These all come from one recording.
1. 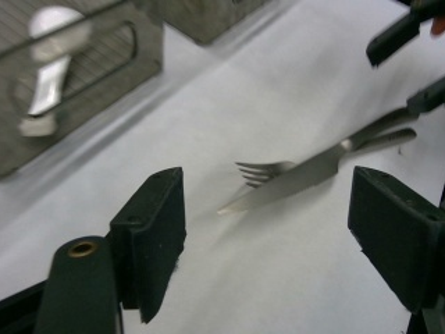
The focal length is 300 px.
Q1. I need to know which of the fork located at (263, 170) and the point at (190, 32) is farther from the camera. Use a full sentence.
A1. Of the fork located at (263, 170) and the point at (190, 32), the camera is farther from the point at (190, 32).

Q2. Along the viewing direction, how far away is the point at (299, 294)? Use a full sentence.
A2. The z-distance from the camera to the point at (299, 294) is 180mm.

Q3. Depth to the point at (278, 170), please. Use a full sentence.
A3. The point at (278, 170) has a depth from the camera of 222mm.

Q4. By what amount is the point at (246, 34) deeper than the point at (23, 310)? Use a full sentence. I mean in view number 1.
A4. The depth of the point at (246, 34) minus the depth of the point at (23, 310) comes out to 246mm.

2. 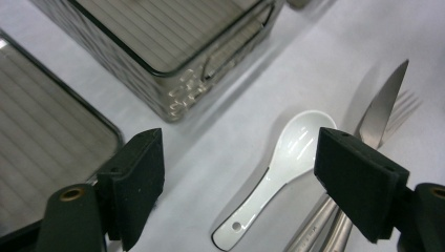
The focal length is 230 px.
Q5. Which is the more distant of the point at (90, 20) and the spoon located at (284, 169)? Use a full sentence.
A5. Depth comparison of the point at (90, 20) and the spoon located at (284, 169): the farther is the spoon located at (284, 169).

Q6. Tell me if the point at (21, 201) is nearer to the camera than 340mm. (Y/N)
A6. Y

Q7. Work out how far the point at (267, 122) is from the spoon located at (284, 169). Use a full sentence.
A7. As the crow flies, the point at (267, 122) to the spoon located at (284, 169) is 44mm.

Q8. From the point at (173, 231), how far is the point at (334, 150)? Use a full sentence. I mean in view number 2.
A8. Going straight from the point at (173, 231) to the point at (334, 150) covers 129mm.

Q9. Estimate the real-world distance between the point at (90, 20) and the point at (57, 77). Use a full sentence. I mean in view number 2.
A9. The point at (57, 77) lies at a distance from the point at (90, 20) of about 92mm.

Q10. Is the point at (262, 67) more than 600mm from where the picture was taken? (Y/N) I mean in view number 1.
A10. N

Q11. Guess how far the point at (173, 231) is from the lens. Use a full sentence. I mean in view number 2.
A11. The camera is separated from the point at (173, 231) by 164mm.

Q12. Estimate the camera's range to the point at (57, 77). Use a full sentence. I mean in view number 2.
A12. The point at (57, 77) is at a depth of 190mm.

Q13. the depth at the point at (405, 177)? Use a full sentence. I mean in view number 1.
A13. The point at (405, 177) appears at a camera distance of 242mm.

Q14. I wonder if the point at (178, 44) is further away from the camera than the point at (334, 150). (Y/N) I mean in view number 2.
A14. Y

